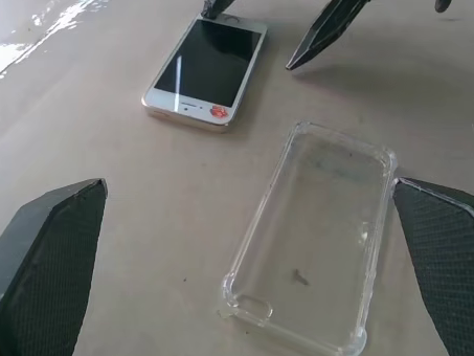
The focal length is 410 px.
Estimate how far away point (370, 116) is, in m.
0.252
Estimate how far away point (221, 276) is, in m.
0.181
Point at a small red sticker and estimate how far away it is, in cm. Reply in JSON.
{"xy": [218, 110], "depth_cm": 24.5}
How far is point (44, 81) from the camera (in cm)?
25.4
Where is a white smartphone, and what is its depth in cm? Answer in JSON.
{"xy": [197, 89], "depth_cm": 25.5}
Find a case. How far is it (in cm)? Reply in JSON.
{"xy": [299, 280], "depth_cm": 18.1}
